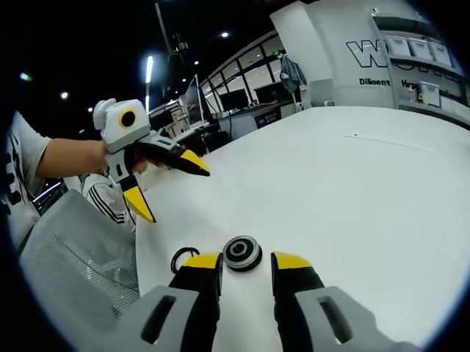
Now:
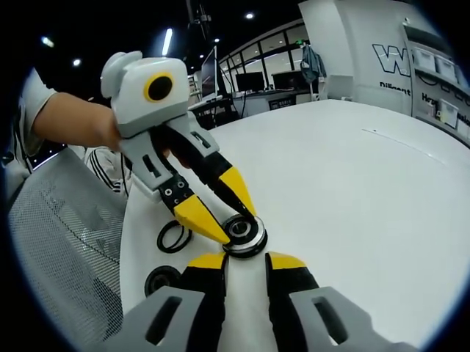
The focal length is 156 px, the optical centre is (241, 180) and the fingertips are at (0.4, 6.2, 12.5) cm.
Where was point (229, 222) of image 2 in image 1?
[229, 244]
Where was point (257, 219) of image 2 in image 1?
[251, 239]
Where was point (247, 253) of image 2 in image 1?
[246, 267]
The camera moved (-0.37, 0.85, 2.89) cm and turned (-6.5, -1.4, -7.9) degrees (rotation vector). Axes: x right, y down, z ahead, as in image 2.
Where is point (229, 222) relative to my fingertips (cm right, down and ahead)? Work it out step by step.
Same point in image 1: (229, 244)
Lens distortion: small
With the camera's turn undone = (229, 244) rotated by (6.5, 1.4, 7.9) degrees = (226, 222)
Disparity in x = 226 - 229 = -3 px, too small to triangulate
Depth by eye ≈ 13.8 cm
Right of the camera ≈ -1.1 cm
Down from the camera ≈ 3.9 cm
Offset = (right, down, depth) - fingertips = (-1.1, 3.9, 13.8) - (0.4, 6.2, 12.5) = (-1.5, -2.3, 1.3) cm
If I closed now, would that point be between the fingertips? no
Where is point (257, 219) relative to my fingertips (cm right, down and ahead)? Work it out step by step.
Same point in image 1: (251, 239)
Lens distortion: small
With the camera's turn undone = (251, 239) rotated by (6.5, 1.4, 7.9) degrees = (248, 221)
Disparity in x = 248 - 257 = -9 px, too small to triangulate
Depth by eye ≈ 13.4 cm
Right of the camera ≈ 1.4 cm
Down from the camera ≈ 3.5 cm
Offset = (right, down, depth) - fingertips = (1.4, 3.5, 13.4) - (0.4, 6.2, 12.5) = (1.0, -2.7, 0.9) cm
If I closed now, would that point be between the fingertips? no
